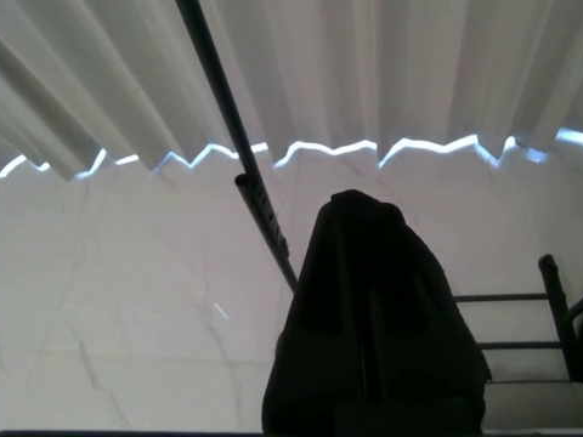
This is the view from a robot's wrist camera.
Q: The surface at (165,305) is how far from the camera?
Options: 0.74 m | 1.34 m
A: 1.34 m
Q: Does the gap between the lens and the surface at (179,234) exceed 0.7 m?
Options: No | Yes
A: Yes
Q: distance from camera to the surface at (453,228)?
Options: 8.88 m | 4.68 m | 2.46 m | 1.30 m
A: 1.30 m
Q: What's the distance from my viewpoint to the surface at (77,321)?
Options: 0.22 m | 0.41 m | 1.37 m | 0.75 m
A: 1.37 m
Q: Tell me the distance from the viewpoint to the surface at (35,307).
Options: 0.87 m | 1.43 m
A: 1.43 m
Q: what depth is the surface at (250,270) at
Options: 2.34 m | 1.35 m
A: 1.35 m
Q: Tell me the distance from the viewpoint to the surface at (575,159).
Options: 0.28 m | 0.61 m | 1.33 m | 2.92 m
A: 1.33 m
